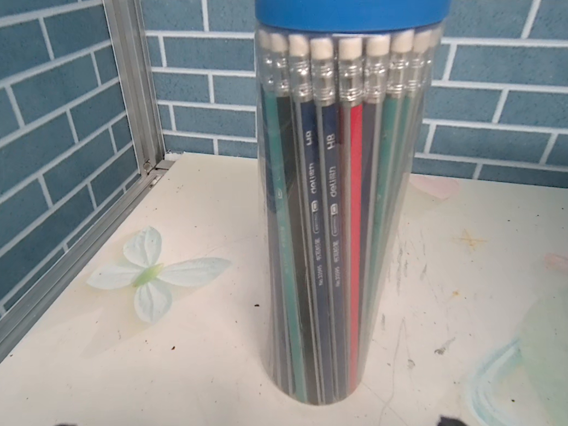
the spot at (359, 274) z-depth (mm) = 162
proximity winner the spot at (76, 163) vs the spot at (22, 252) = spot at (22, 252)
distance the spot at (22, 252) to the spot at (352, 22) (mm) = 368
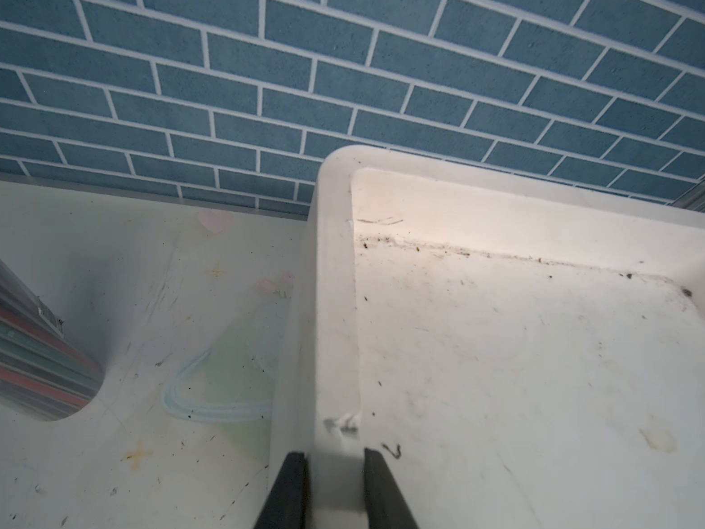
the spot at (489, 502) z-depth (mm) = 105
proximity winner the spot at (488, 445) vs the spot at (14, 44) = spot at (488, 445)
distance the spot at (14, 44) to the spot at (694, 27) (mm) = 749
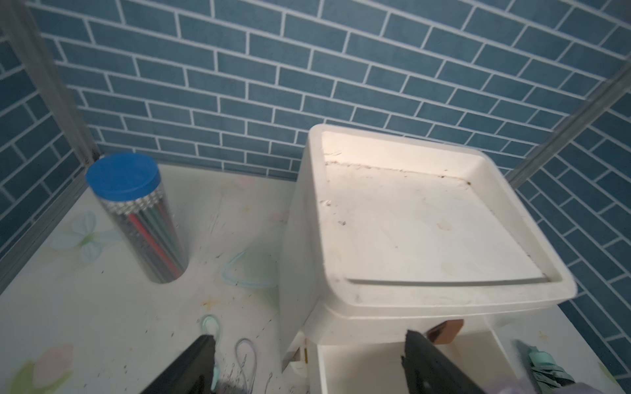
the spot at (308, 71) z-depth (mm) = 458
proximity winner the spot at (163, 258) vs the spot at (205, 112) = spot at (163, 258)
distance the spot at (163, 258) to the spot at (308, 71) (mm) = 423
